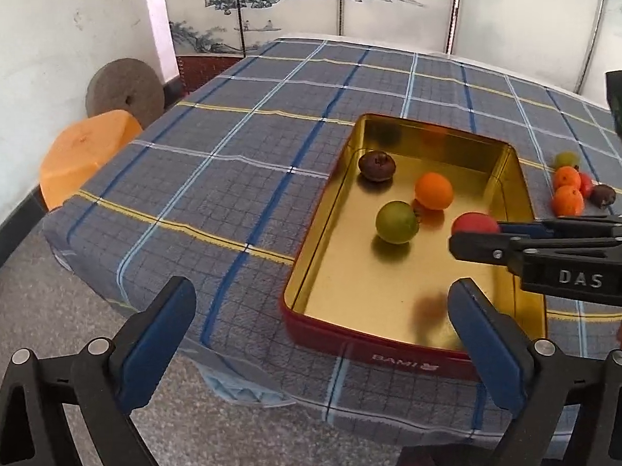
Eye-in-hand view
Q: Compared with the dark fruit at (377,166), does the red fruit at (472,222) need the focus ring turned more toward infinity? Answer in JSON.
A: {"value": "no"}
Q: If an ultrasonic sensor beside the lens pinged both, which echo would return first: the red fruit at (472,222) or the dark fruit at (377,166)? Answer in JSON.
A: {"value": "the red fruit"}
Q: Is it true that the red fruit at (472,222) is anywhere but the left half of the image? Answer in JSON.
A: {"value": "yes"}
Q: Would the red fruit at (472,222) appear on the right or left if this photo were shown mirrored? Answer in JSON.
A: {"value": "left"}
